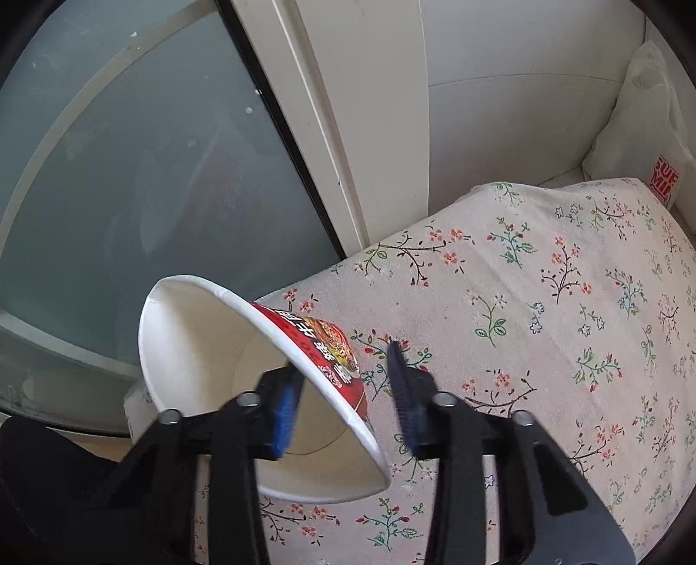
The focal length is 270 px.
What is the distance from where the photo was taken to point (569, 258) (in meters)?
0.155

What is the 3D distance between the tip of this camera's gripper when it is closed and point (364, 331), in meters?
0.042

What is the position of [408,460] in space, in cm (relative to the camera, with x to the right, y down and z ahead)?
(3.5, 10.3, 13.1)

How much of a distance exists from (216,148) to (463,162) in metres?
0.303

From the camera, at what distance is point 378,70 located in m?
0.109

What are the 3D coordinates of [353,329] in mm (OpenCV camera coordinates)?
(3, 29, 171)

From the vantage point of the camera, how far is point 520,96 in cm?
23.6

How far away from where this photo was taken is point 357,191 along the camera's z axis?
0.586 feet

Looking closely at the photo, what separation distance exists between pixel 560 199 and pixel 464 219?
4.27 inches

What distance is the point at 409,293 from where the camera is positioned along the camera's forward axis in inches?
6.82

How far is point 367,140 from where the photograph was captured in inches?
5.78

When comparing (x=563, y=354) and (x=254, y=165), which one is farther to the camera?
(x=254, y=165)

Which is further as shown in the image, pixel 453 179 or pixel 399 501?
pixel 453 179

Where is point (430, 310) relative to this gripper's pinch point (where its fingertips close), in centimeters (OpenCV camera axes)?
(5.1, -2.0, 3.6)

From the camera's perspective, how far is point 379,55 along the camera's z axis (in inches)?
3.97

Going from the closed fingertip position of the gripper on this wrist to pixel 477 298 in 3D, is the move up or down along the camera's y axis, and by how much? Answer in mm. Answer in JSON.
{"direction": "up", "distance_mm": 27}

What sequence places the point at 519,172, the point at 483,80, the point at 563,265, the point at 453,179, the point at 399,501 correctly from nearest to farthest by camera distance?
the point at 399,501, the point at 563,265, the point at 483,80, the point at 453,179, the point at 519,172

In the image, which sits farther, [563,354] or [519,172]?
[519,172]

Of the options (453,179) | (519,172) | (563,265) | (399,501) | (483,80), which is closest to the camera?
(399,501)

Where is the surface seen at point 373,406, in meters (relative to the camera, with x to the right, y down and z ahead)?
(0.015, 0.073, 0.149)

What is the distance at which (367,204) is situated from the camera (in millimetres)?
189

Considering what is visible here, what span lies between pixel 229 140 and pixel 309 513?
0.830 ft

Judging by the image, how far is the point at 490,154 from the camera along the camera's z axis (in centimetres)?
31.4

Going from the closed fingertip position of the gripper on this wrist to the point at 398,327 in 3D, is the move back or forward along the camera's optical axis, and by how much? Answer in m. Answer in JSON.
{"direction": "forward", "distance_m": 0.036}

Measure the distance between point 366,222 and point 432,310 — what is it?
8.5cm

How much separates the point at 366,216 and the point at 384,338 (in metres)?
0.092

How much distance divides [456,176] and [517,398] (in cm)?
30.0
